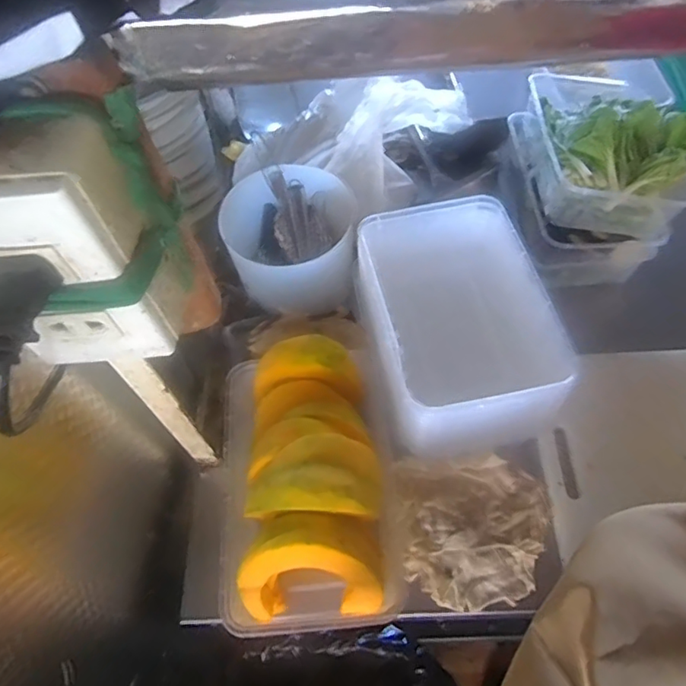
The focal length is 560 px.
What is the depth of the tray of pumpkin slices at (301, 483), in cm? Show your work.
Opposite edges: (312, 335), (310, 627)
Real size ≈ 27.1 cm
Size in pixels = √((312 − 310)² + (627 − 335)²) = 292 px
Depth = focal length × real size / size in pixels = 560 × 27.1 / 292 = 52.0 cm
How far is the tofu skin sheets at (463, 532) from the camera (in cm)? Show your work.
Opposite edges: (472, 456), (472, 612)
Real size ≈ 15.3 cm
Size in pixels = 612 − 456 = 156 px
Depth = focal length × real size / size in pixels = 560 × 15.3 / 156 = 54.9 cm
